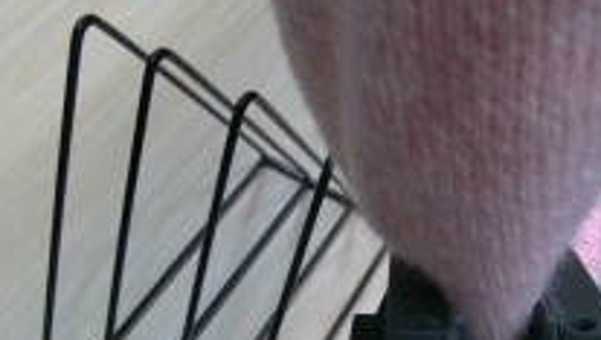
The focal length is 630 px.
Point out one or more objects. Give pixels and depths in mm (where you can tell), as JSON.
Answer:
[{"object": "cloth", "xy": [489, 111], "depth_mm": 67}, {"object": "rack", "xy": [198, 254]}]

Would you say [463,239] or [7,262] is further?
[7,262]

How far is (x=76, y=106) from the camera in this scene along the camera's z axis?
0.437 metres

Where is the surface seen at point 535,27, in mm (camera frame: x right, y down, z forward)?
(23, -14, 60)

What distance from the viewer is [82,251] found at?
0.375 metres

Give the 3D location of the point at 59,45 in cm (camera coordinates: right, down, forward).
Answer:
(-15.5, -8.1, 46.8)

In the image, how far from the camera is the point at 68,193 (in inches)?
15.67

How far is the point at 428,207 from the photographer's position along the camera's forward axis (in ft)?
0.255

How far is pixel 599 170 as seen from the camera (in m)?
0.070

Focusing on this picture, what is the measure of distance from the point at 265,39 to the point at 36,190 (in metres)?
0.182

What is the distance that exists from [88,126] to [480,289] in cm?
37.9

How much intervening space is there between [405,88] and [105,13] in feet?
1.483

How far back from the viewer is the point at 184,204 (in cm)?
39.2

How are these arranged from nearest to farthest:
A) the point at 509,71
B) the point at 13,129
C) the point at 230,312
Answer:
the point at 509,71 → the point at 230,312 → the point at 13,129

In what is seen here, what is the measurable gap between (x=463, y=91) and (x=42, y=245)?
0.352 m

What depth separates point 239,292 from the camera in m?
0.358

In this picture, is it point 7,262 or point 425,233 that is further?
point 7,262

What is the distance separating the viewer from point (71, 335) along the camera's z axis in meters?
0.346
